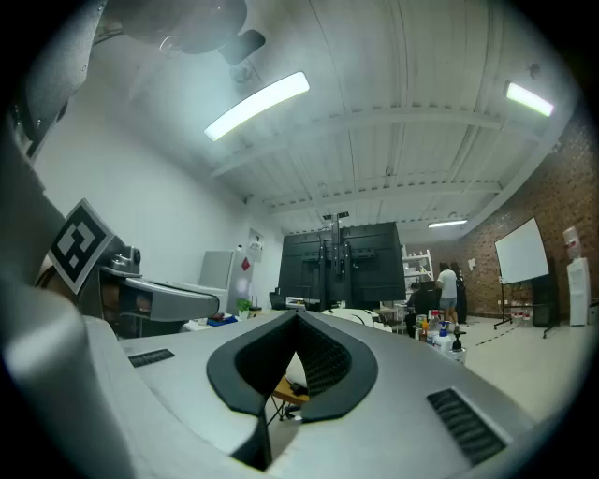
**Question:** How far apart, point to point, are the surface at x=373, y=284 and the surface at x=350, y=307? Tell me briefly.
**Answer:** Somewhere around 0.28 meters.

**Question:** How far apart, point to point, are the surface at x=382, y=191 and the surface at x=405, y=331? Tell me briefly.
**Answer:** Somewhere around 3.10 meters.

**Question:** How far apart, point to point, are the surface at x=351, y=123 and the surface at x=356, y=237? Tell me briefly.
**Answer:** Somewhere around 1.31 meters.

